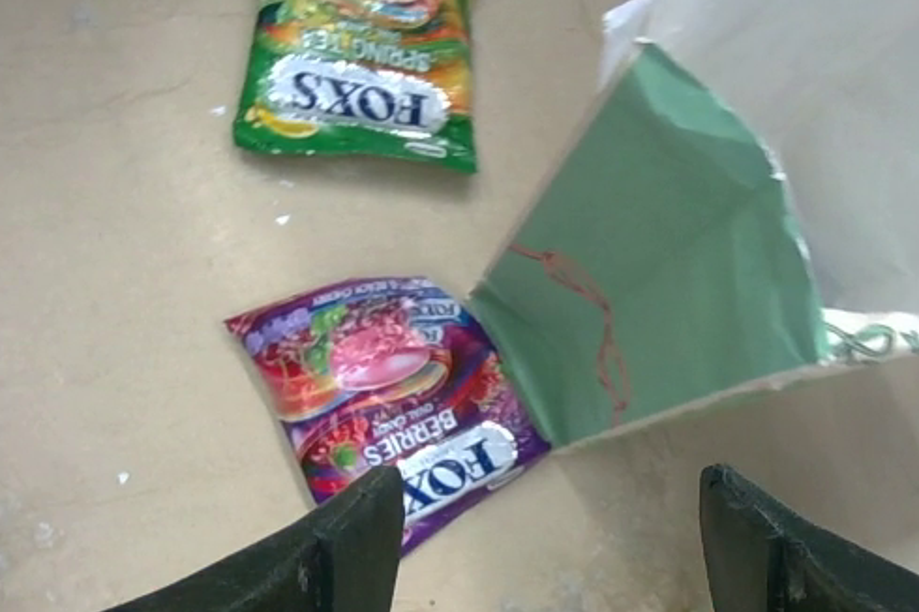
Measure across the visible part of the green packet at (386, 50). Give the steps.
Real size ≈ 12.0 cm
Edge pixels: (254, 43), (470, 55)
Size in pixels = √((470 - 254)² + (55 - 43)²) = 216 px
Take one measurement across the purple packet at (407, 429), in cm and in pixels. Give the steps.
Real size ≈ 14.4 cm
Edge pixels: (329, 286), (455, 516)
Size in pixels = √((455 - 329)² + (516 - 286)²) = 262 px
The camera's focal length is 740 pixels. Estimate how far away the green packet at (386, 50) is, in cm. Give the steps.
Depth = focal length × real size / size in pixels = 740 × 12.0 / 216 = 41.1 cm
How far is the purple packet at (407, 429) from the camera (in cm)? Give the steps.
Depth = focal length × real size / size in pixels = 740 × 14.4 / 262 = 40.7 cm
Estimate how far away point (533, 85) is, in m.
0.472
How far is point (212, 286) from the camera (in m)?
0.406
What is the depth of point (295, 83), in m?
0.407
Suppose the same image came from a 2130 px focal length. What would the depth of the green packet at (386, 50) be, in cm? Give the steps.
Depth = focal length × real size / size in pixels = 2130 × 12.0 / 216 = 118.3 cm
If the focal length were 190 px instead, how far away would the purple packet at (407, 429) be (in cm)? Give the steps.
Depth = focal length × real size / size in pixels = 190 × 14.4 / 262 = 10.4 cm
